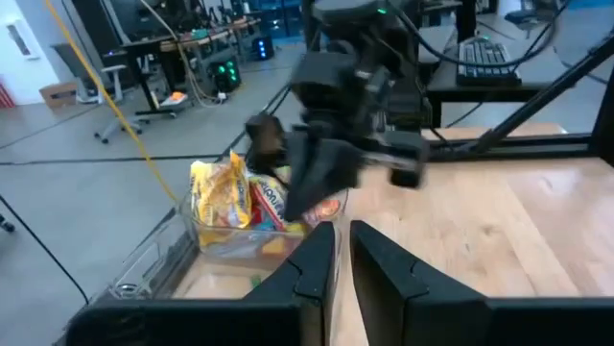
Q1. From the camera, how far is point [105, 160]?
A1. about 321.9 centimeters

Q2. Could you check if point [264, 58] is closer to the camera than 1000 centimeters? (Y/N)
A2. Y

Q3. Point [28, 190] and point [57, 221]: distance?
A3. about 89.1 centimeters

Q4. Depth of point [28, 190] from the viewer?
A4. about 282.5 centimeters

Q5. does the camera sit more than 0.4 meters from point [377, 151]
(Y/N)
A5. N

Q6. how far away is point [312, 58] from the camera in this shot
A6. about 26.8 centimeters

